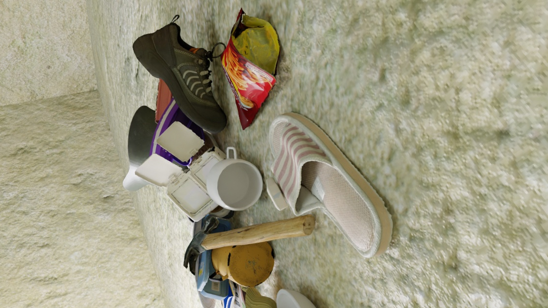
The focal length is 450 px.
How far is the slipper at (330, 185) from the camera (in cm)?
58.5
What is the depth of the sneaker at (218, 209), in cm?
100.5
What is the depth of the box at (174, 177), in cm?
86.9
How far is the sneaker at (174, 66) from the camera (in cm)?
87.2
